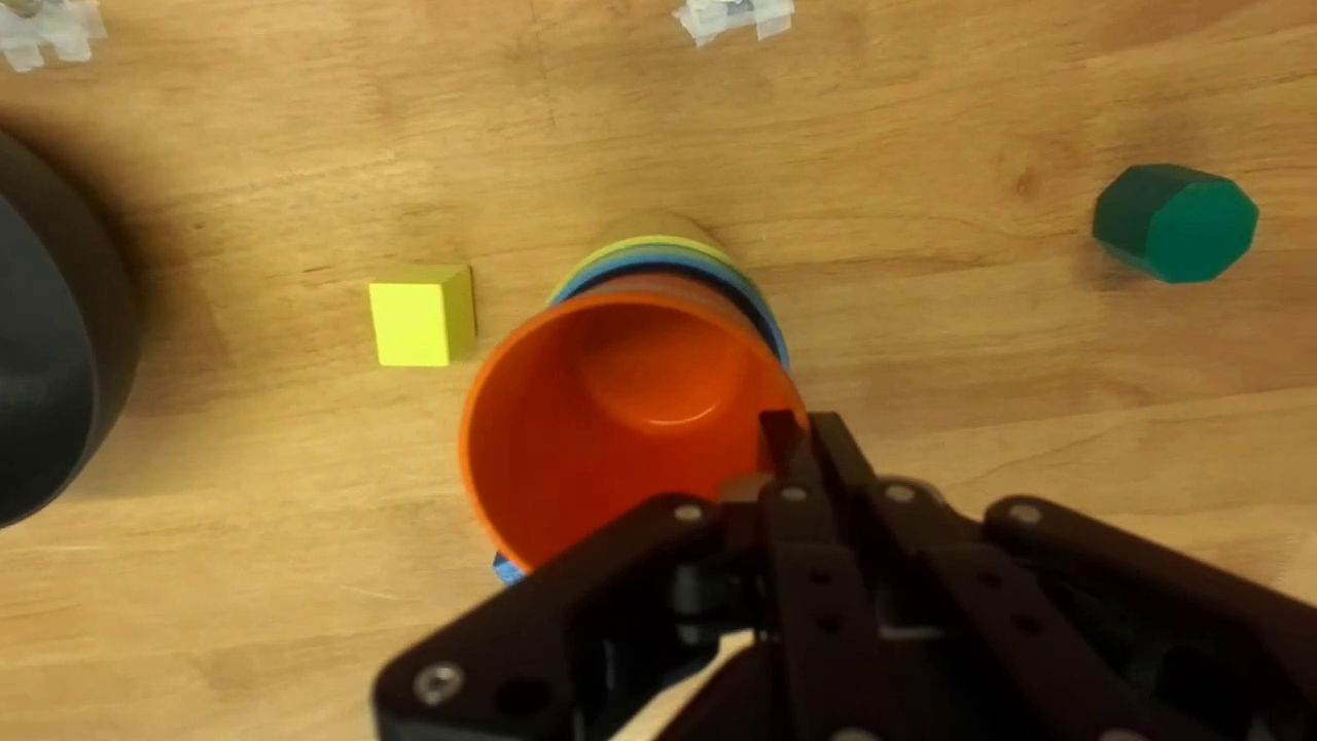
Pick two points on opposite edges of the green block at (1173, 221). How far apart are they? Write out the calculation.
True span ≈ 4.1 cm
Edges: (1155, 278), (1192, 167)
Apparent span = √((1192 - 1155)² + (278 - 167)²) = 117 px
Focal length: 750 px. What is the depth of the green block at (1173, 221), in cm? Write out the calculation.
Distance from the camera = focal length · true span / apparent span = 750 · 4.1 / 117 = 26.3 cm
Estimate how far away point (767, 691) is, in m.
0.086
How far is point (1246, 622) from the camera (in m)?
0.095
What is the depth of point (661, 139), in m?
0.292
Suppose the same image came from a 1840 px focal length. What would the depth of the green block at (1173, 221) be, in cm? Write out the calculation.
Distance from the camera = focal length · true span / apparent span = 1840 · 4.1 / 117 = 64.5 cm
